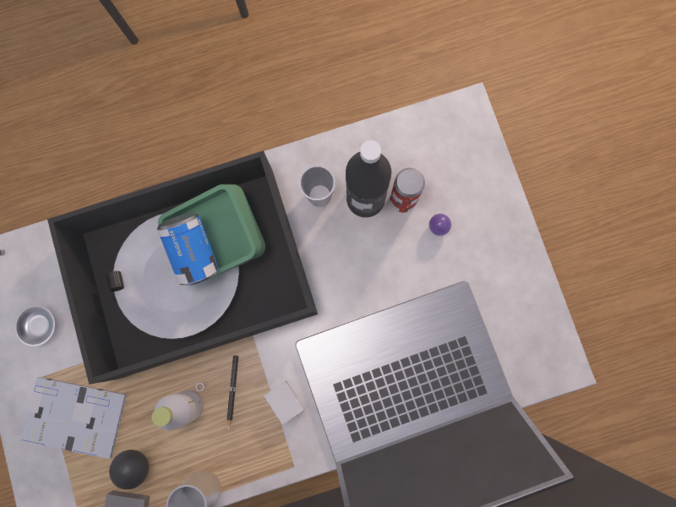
1. What's the range from the camera to the point at <188, 249>? A rough figure will do.
about 99 cm
2. Quick check: how far is the bottle at pixel <367, 180> from the can at pixel <406, 189>? A rough figure will do.
about 11 cm
3. From the viewpoint of this shot, is the bowl at pixel <35, 325> under 200 cm away? Reply YES or NO.
YES
4. How much extra distance from the camera does the point at <272, 460> have compared with the bottle at pixel <367, 180>? A rough figure will do.
about 15 cm
5. Estimate the camera's range to the cap at pixel <115, 280>. A rough figure will do.
about 109 cm
6. Can you tell how far the point at <334, 491> is from the camera? A rough figure will do.
about 173 cm
